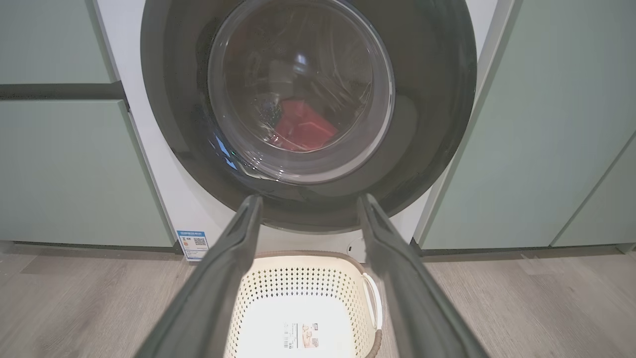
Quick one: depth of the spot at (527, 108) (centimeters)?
Approx. 44.4 cm.
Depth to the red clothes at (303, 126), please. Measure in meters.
Approx. 0.478 m.
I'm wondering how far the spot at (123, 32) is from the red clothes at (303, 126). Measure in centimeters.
Approx. 31.5 cm.
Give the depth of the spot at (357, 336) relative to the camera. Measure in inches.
Approx. 19.6 in.
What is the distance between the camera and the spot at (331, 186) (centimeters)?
Approx. 47.9 cm.
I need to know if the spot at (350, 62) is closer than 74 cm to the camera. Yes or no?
Yes.
